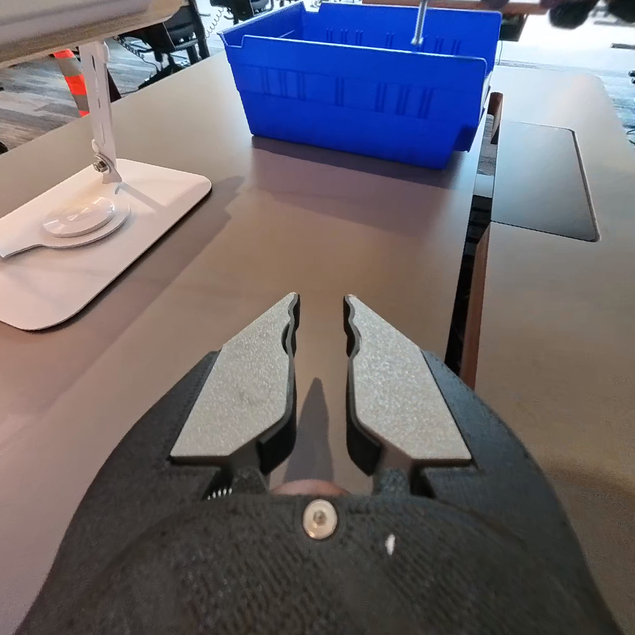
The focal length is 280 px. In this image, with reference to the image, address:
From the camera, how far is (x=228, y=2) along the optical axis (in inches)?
112.66

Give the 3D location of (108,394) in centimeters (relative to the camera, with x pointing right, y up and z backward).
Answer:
(-13.5, -5.0, -18.5)

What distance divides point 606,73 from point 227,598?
4686 millimetres

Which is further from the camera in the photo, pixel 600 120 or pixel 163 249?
pixel 600 120

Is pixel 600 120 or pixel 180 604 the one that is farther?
pixel 600 120

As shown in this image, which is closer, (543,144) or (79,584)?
(79,584)

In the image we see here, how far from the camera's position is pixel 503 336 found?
7.94 inches

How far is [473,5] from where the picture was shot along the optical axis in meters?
1.143

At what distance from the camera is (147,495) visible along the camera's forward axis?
57 millimetres

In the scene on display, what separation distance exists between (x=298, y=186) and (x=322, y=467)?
0.289m

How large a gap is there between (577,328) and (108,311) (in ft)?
1.169

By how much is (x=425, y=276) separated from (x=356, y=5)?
43.4 cm

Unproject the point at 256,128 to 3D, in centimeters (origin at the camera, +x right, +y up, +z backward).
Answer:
(-8.2, 25.6, -39.0)

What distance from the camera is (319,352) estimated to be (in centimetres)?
19.9

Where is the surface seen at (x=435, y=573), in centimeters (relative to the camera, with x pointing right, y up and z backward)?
(1.8, -4.0, -4.3)

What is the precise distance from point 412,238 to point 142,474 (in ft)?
0.873

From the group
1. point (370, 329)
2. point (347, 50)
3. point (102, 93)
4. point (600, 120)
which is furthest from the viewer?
point (600, 120)

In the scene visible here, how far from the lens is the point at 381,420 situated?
7.1 cm

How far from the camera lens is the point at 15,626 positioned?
123 mm

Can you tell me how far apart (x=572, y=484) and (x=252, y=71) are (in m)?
0.465

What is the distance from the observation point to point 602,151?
0.357 m

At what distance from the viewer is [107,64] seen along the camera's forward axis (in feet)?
9.750

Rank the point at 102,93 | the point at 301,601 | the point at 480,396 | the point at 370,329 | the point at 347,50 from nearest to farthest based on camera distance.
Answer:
the point at 301,601, the point at 370,329, the point at 480,396, the point at 102,93, the point at 347,50
